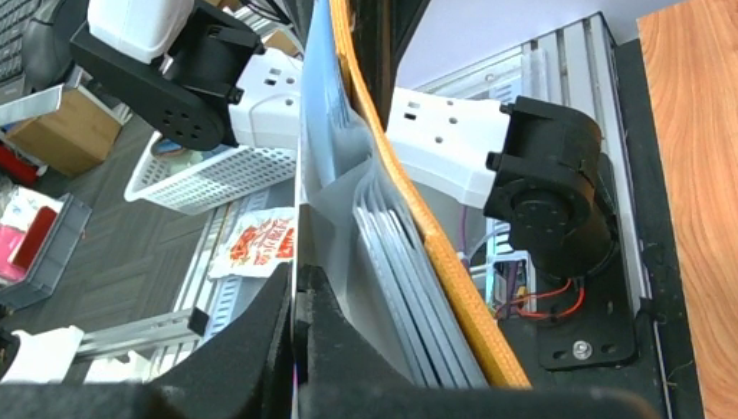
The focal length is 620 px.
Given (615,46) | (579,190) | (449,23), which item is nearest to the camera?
(579,190)

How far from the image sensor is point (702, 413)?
407mm

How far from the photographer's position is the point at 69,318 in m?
2.953

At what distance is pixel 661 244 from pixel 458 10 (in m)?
0.355

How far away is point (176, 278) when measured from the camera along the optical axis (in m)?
2.564

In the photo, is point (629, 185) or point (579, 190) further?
point (629, 185)

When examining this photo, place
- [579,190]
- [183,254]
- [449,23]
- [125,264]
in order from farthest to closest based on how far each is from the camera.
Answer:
[125,264], [183,254], [449,23], [579,190]

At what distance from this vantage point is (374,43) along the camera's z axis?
17.2 cm

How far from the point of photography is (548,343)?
0.487 m

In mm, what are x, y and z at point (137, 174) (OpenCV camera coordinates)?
(-359, -53, 932)

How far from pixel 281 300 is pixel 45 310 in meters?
3.561

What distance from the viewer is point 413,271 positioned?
12.1 centimetres

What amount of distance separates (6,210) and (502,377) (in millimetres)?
3802

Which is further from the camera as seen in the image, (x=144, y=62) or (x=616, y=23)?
(x=616, y=23)

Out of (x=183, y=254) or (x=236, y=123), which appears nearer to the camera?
(x=236, y=123)

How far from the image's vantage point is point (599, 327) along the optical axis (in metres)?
0.471

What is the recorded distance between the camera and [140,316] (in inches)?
100.81

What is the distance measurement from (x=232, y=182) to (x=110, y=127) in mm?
3465

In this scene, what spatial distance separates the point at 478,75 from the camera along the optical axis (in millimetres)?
750

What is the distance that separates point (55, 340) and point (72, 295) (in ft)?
8.079

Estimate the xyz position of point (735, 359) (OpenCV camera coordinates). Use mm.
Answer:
(234, 96, 412)

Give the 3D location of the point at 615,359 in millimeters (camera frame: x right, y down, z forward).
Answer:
(173, 105, 450)

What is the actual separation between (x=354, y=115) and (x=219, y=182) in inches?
29.04
